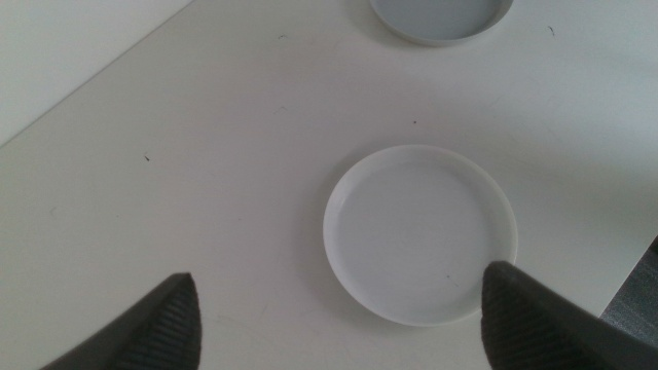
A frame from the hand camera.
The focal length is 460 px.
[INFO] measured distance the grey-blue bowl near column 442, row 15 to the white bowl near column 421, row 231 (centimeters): 30.5
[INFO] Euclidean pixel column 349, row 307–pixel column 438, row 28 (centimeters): 37.1
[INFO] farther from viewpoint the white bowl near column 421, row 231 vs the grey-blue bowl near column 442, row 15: grey-blue bowl
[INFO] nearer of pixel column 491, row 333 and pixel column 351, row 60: pixel column 491, row 333
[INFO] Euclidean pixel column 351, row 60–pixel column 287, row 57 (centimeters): 8.2
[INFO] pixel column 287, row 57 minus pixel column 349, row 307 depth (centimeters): 14.7
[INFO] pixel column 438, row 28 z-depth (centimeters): 59.5
